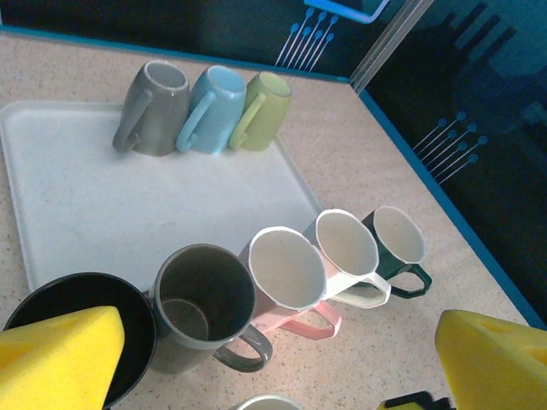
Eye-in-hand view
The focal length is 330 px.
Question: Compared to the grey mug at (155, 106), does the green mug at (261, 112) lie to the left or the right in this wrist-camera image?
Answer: right

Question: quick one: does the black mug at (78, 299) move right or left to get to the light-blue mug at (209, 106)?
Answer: right

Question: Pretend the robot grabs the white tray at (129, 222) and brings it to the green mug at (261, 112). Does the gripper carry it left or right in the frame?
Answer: right

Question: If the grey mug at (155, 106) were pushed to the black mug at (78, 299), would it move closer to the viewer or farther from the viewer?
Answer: closer

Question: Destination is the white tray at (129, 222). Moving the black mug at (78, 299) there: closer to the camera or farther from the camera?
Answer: farther

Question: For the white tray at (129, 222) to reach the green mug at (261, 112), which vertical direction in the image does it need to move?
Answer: up

